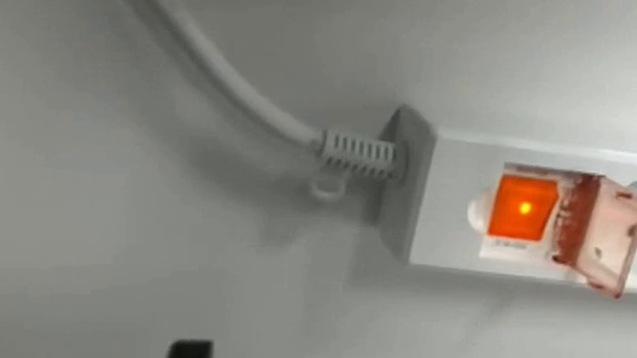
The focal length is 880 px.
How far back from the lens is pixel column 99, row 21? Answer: 29.7 cm
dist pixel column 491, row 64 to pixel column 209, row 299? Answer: 13.4 cm
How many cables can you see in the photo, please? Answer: Just one.
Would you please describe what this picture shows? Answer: The end of a white power strip with a cord, a lit orange switch and an open clear pinkish cover rests on a plain, pale grey surface, with a small dark shape at the bottom edge.
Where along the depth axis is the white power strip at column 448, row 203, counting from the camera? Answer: 29.4 cm
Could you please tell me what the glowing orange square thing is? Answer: It is a lit power switch.
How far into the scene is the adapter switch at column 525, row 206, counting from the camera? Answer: 30.1 cm
